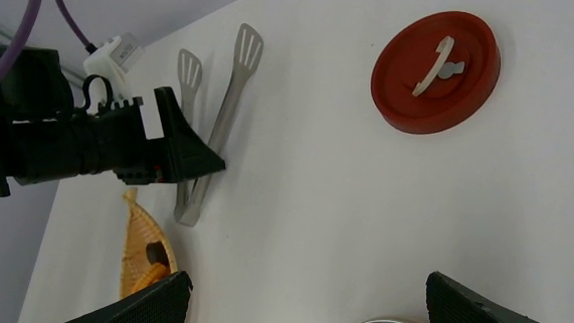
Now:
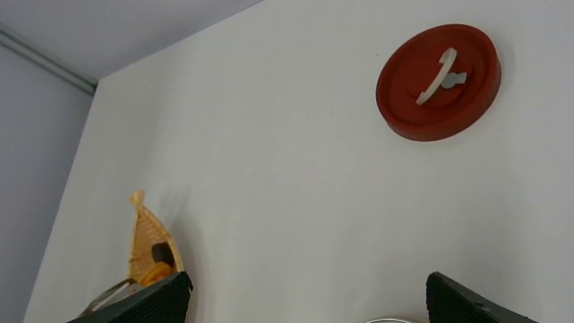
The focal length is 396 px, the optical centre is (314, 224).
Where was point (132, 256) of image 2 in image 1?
[125, 254]
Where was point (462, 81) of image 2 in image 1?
[460, 70]
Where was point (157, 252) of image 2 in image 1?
[151, 252]
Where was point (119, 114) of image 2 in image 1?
hidden
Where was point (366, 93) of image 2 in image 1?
[361, 83]
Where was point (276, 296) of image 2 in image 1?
[271, 295]
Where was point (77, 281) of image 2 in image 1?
[72, 280]
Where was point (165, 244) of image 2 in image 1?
[159, 243]
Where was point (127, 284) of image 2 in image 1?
[121, 283]
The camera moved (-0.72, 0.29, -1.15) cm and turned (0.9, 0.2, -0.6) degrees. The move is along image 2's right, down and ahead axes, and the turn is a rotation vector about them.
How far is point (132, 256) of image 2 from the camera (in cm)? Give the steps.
Same point in image 1: (125, 254)
Lens distortion: small
Corrected for the turn = (125, 254) rotated by (-0.9, -0.2, 0.6) degrees = (123, 258)
Shift in x = 123 - 132 = -9 px, too small to triangulate
Depth by eye ~ 52.2 cm
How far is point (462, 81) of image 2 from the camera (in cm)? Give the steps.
Same point in image 1: (460, 70)
Lens distortion: small
Corrected for the turn = (460, 70) rotated by (-0.9, -0.2, 0.6) degrees = (459, 79)
Shift in x = 459 - 462 = -3 px, too small to triangulate
Depth by eye ~ 34.5 cm
